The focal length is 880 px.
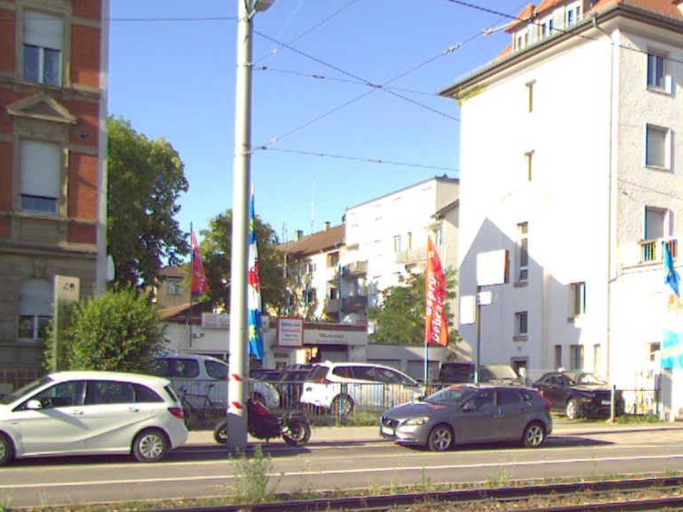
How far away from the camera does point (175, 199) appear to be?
65447 millimetres

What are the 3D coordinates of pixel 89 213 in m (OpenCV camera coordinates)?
(-7.46, -1.15, 27.18)

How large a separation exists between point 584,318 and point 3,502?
3165cm

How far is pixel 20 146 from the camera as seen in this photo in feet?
87.9

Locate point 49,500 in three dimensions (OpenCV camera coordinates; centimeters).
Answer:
(-305, 248, 923)

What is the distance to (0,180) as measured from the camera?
26.2 m

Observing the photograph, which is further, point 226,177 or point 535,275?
point 535,275

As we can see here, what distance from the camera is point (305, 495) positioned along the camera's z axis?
936 cm

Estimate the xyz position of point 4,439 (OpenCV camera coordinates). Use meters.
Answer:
(-5.84, 3.09, 15.51)

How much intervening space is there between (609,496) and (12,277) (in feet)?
68.3

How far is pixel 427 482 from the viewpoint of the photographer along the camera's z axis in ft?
36.6

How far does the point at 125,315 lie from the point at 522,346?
944 inches

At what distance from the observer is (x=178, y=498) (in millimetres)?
9748

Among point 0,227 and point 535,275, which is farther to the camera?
point 535,275

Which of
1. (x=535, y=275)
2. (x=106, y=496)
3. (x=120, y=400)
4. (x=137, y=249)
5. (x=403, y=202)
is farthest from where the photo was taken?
(x=403, y=202)

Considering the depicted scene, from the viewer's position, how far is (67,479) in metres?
12.6

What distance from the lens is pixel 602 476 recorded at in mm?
11180

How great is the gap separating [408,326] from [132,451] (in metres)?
39.5

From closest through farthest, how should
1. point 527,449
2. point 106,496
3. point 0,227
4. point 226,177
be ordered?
point 106,496 < point 527,449 < point 226,177 < point 0,227

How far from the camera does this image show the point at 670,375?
33.3 metres

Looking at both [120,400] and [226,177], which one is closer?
[120,400]

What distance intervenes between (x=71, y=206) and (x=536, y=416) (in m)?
15.0

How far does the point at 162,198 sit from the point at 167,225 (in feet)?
5.90
